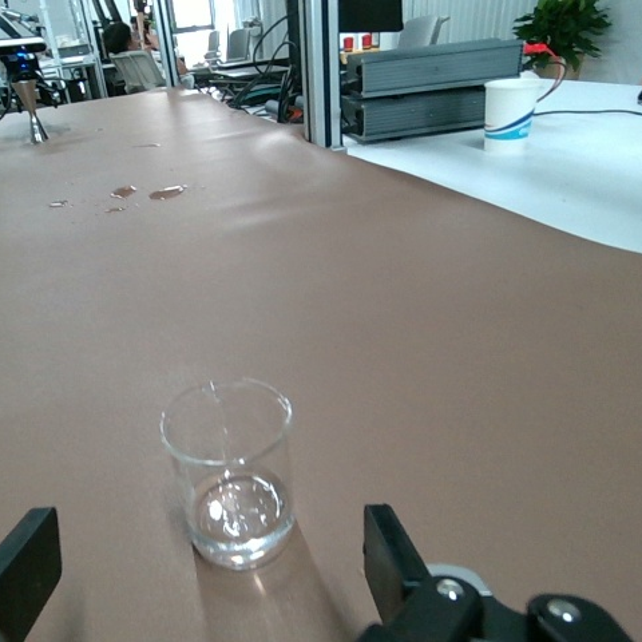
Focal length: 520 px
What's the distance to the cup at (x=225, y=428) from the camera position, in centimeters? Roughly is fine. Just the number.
22

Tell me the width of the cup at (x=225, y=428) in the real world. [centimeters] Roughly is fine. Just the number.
5

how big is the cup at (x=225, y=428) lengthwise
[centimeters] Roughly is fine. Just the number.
7

